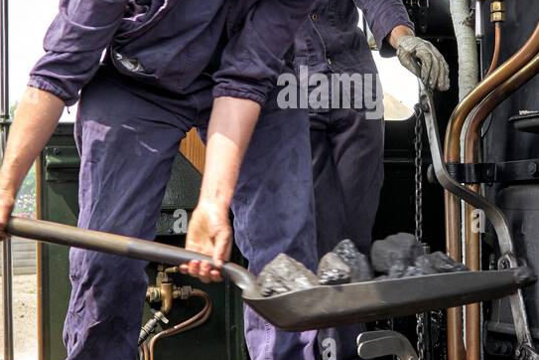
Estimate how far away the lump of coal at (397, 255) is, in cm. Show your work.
Edge pixels: (369, 255), (424, 255)
Actual size ~ 10.9 cm
Size in pixels = 424 - 369 = 55 px
Focal length ~ 940 px
Distance from the camera = focal length * actual size / size in pixels = 940 * 10.9 / 55 = 186.3 cm
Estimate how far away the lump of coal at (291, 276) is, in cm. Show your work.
Edge pixels: (257, 277), (318, 277)
Actual size ~ 11.2 cm
Size in pixels = 318 - 257 = 61 px
Distance from the camera = focal length * actual size / size in pixels = 940 * 11.2 / 61 = 172.6 cm
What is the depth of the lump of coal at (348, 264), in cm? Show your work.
Edge pixels: (318, 266), (370, 266)
Actual size ~ 9.9 cm
Size in pixels = 370 - 318 = 52 px
Distance from the camera = focal length * actual size / size in pixels = 940 * 9.9 / 52 = 179.0 cm
